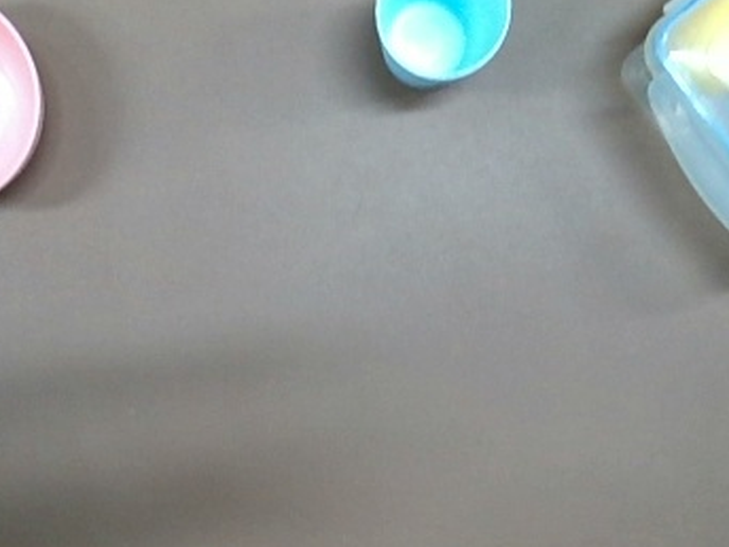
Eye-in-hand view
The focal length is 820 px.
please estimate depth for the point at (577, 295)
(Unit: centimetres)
The point at (577, 295) sits about 57.6 centimetres away.
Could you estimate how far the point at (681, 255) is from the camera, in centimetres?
I'd estimate 57.9 centimetres.
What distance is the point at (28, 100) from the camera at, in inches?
20.5 inches or so.
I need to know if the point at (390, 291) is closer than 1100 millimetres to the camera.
Yes.
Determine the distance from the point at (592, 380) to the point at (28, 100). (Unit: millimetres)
About 419 millimetres apart.
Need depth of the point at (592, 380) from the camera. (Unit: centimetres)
About 57.9 centimetres from the camera.
